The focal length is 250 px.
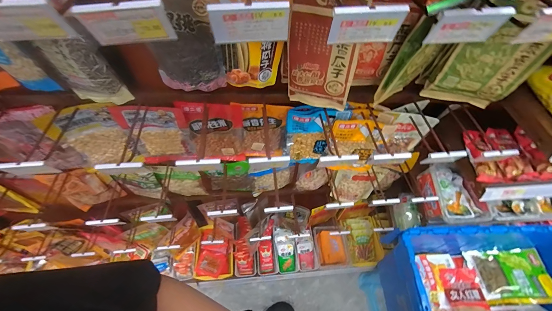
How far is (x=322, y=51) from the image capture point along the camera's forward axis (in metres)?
0.452

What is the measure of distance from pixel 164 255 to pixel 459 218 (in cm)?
115.2

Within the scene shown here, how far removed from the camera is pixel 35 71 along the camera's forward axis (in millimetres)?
488

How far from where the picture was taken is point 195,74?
20.48 inches

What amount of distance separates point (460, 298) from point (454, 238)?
7.38 inches

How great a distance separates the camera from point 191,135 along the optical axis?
0.677 m

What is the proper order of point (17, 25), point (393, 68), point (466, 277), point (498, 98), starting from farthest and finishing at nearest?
point (466, 277)
point (498, 98)
point (393, 68)
point (17, 25)

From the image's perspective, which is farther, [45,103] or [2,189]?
[2,189]

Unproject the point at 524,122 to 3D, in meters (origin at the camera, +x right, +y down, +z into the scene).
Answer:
(0.549, -0.073, 0.544)

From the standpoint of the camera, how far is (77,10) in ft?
0.799

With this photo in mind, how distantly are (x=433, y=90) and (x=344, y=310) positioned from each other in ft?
3.816

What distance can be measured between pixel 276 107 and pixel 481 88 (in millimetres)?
465

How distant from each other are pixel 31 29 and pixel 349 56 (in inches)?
16.44

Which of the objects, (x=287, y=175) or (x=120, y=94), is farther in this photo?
(x=287, y=175)

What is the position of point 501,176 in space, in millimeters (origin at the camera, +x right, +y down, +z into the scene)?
(567, 52, 620)

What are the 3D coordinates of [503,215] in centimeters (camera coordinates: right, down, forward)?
(70.3, 18.6, 75.9)

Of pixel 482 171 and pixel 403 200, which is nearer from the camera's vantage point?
pixel 482 171

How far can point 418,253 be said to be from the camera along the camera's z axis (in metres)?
0.874

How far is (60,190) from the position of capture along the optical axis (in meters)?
0.796

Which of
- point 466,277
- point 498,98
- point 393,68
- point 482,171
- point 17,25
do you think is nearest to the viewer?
point 17,25

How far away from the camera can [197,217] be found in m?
1.273

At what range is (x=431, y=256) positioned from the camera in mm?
875

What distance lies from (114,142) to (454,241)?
1.102m
